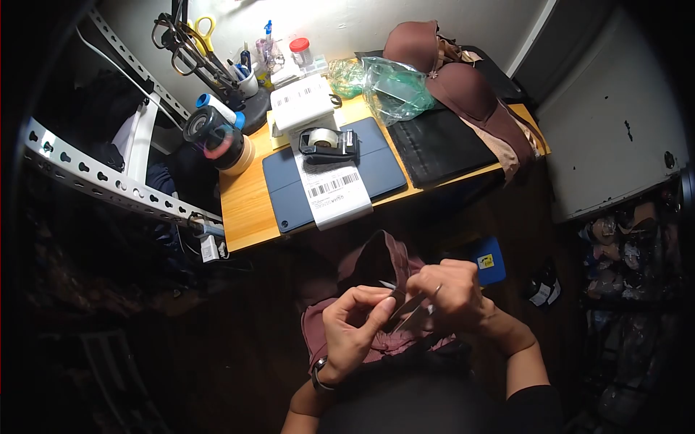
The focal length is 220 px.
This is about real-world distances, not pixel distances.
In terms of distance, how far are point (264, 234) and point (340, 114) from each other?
28.6 centimetres

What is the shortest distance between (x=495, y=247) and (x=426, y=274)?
50.8 centimetres

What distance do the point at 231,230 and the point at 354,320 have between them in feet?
0.982

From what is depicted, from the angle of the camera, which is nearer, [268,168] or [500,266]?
[268,168]

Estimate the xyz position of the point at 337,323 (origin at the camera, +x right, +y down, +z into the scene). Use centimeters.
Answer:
(-2.0, 11.2, 21.8)

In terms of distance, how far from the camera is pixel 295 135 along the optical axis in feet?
1.303

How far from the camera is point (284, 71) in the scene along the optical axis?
1.291 ft

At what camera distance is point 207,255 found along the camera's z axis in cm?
37.3

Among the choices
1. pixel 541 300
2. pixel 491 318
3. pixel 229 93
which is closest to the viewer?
pixel 491 318

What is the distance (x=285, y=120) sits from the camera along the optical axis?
0.333 meters

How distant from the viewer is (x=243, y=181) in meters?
0.412

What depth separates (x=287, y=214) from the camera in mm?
380

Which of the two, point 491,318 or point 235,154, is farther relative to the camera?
point 235,154

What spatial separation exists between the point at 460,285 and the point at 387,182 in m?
0.234

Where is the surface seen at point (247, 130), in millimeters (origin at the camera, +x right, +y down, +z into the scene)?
(-242, -199, 424)

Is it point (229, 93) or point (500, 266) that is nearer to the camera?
point (229, 93)

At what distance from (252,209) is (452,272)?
0.359 m

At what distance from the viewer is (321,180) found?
0.385 metres

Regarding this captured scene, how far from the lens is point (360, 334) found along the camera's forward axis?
0.205 metres

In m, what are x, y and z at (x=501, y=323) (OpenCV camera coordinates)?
(0.185, 0.133, 0.214)

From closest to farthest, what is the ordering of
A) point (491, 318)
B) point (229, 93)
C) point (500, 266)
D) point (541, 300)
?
1. point (491, 318)
2. point (229, 93)
3. point (500, 266)
4. point (541, 300)

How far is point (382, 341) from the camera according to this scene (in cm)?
39.5

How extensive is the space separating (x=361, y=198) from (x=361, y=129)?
0.141 meters
